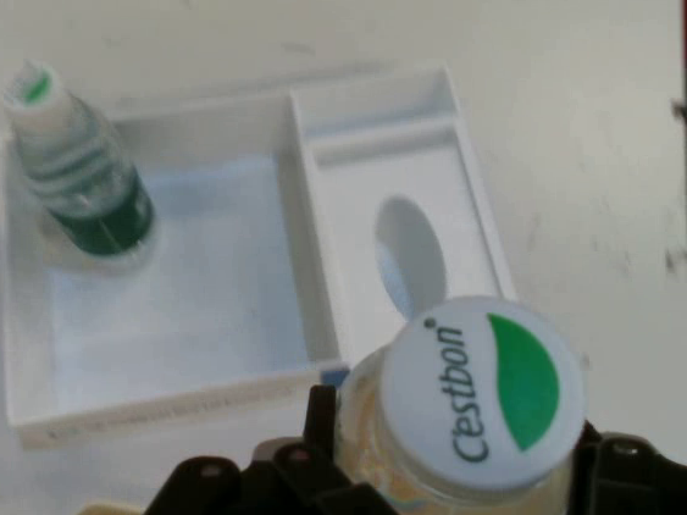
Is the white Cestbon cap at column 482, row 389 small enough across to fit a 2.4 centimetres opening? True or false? False
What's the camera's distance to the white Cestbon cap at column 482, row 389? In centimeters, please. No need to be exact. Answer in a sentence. Judging by eye, the white Cestbon cap at column 482, row 389 is 14 centimetres from the camera.
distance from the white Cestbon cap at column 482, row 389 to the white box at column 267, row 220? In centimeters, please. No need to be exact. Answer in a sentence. The white Cestbon cap at column 482, row 389 and the white box at column 267, row 220 sit about 41 centimetres from each other.
